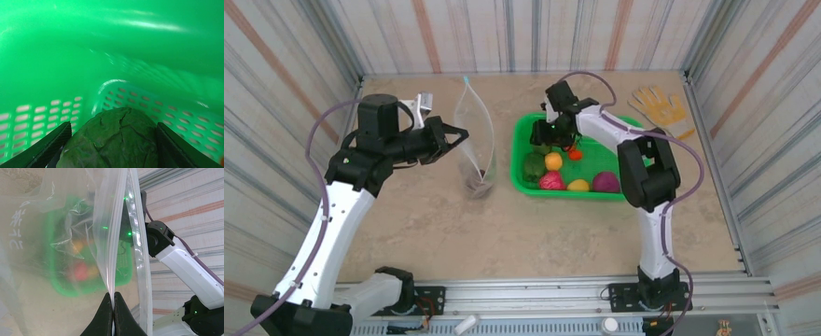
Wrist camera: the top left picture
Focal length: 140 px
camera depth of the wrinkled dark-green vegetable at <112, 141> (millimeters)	75
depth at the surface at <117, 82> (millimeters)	130
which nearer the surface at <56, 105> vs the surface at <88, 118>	surface at <56, 105>
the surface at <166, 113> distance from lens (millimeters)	116
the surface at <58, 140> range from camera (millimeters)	76
